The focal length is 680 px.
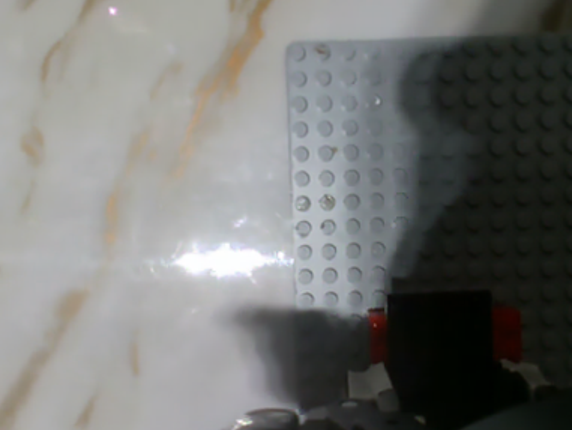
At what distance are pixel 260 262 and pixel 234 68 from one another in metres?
0.063

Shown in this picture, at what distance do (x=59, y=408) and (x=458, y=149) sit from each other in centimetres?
15.8

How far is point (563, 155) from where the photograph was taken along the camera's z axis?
21.6 centimetres

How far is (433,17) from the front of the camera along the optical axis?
0.710 ft

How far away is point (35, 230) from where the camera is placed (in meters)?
0.228

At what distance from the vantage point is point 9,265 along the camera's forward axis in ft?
0.750

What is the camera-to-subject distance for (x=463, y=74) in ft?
0.709

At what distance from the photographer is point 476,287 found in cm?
22.0

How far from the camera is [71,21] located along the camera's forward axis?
0.223 metres

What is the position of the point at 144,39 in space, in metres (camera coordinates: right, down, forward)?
(-0.045, -0.056, 0.222)

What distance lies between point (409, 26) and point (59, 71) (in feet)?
0.370

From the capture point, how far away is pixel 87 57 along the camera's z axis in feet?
0.732

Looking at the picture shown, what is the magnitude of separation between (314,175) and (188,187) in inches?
1.63

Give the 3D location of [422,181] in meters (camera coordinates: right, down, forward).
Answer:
(0.044, -0.011, 0.218)

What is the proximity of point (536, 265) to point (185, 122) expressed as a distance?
0.405 feet

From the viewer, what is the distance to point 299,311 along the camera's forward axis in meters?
0.224

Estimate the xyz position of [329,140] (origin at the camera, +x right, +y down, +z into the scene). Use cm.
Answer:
(1.4, -2.4, 22.0)

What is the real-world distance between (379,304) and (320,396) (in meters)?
0.037
